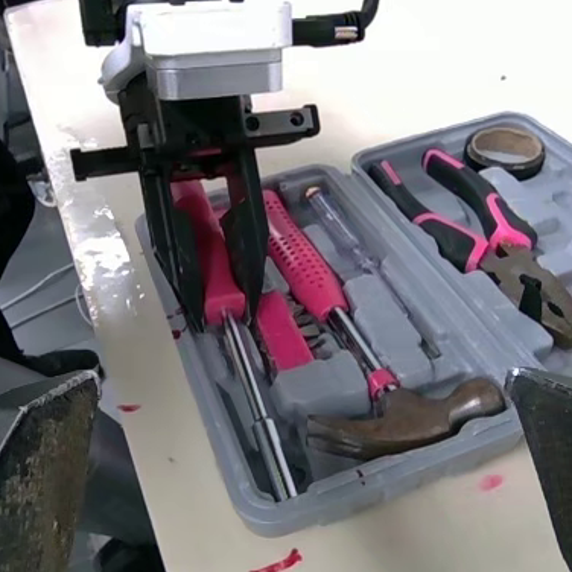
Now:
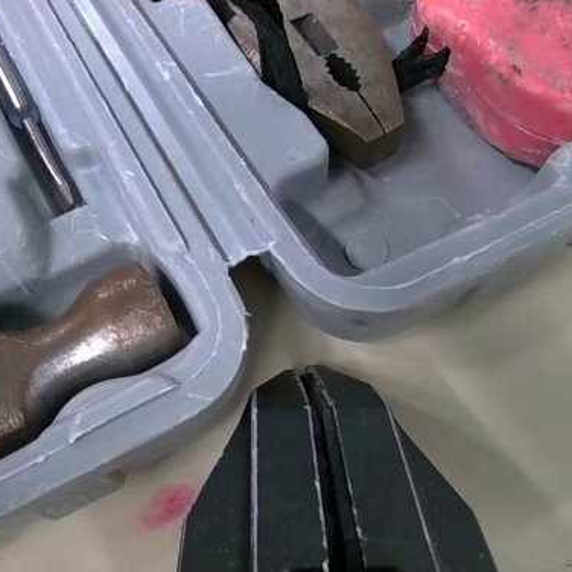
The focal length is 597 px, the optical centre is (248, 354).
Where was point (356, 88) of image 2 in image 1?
[562, 316]
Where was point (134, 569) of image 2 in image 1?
[481, 502]
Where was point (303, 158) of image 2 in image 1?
[543, 343]
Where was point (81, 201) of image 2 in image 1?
[441, 354]
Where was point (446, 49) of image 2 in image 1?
out of view
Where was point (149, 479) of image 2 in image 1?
[483, 468]
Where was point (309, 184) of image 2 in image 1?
[546, 353]
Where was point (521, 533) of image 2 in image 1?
out of view
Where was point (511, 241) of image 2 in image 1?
out of view
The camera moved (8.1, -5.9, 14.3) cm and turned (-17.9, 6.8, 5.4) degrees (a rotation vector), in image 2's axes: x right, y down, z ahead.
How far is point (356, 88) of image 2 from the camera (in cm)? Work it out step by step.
Match in image 1: (562, 316)
Lens distortion: small
With the camera's turn undone = (562, 316) rotated by (17.9, -6.8, -5.4) degrees = (483, 98)
Disparity in x = 483 - 356 = 127 px
Pixels from centre = 483 - 248 = 235 px
Depth = (focal length * move right - pixels from centre * move ahead) / disparity = (597 * 8.1 - 235 * 14.3) / 127 = (4835.7 - 3360.5) / 127 = 1475.2 / 127 = 11.6 cm
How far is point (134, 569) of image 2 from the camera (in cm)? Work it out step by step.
Match in image 1: (481, 502)
Lens distortion: small
With the camera's turn undone = (481, 502) rotated by (17.9, -6.8, -5.4) degrees = (402, 293)
Disparity in y = 293 - 569 = -276 px
Pixels from centre = 293 - 354 = -61 px
Depth = (focal length * move down - pixels from centre * move ahead) / disparity = (597 * (-5.9) - (-61) * 14.3) / (-276) = (-3522.3 - (-872.3)) / (-276) = -2650 / (-276) = 9.6 cm
